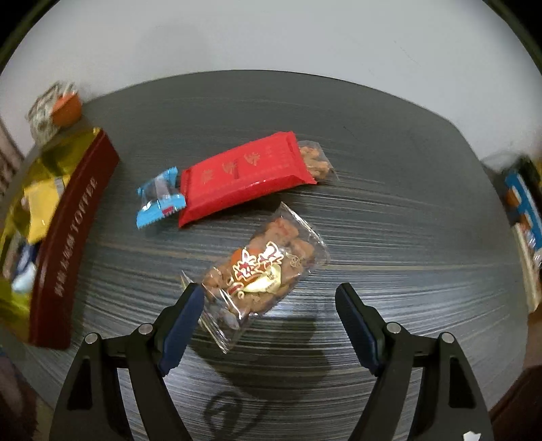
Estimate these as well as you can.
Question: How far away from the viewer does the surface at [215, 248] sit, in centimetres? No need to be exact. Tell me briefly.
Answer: The camera is separated from the surface at [215, 248] by 16 cm.

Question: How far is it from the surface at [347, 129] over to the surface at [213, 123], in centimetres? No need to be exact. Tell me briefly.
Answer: distance from the surface at [347, 129] to the surface at [213, 123] is roughly 18 cm

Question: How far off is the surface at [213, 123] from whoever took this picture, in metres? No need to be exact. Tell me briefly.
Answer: Looking through the camera, the surface at [213, 123] is about 0.24 m away.

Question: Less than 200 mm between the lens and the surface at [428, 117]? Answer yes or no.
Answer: no

